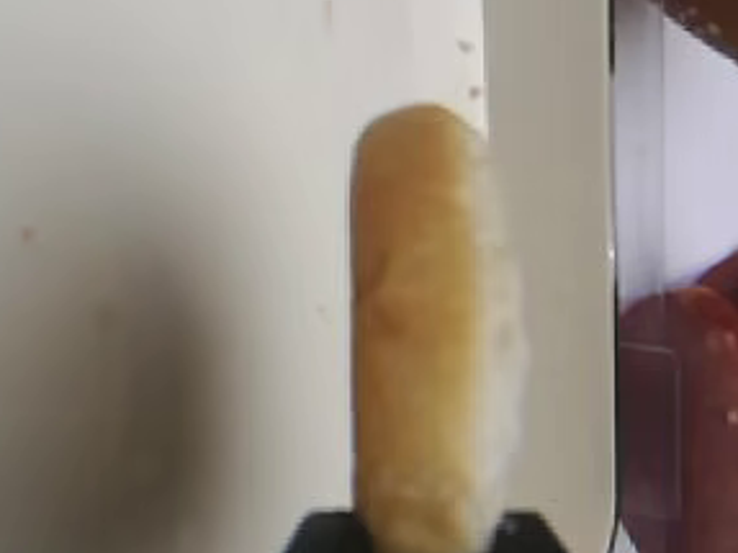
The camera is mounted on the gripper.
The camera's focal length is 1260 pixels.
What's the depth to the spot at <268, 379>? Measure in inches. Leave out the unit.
8.5

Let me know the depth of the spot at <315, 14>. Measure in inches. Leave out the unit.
8.4

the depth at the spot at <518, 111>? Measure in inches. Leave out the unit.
9.9

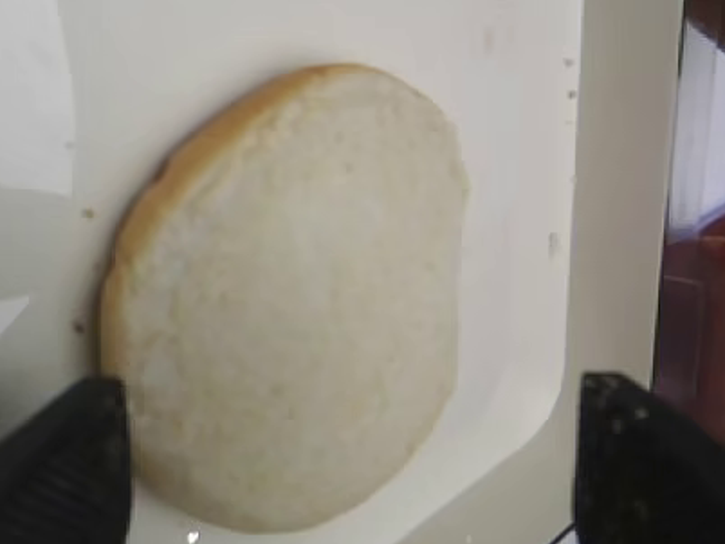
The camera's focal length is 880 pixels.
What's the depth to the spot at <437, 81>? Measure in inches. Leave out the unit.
7.7

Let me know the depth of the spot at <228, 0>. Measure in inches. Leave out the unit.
5.9

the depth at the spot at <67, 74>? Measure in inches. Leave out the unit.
5.2

